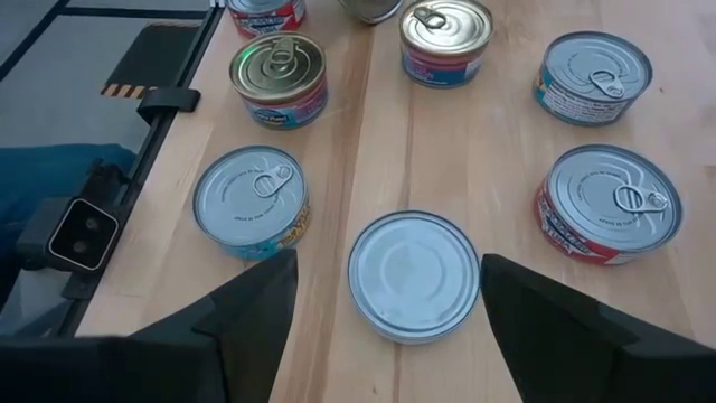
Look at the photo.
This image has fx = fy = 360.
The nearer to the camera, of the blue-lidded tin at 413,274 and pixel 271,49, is the blue-lidded tin at 413,274.
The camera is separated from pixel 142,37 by 71 inches.
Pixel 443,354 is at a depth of 9 inches.
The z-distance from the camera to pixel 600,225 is 10 inches.
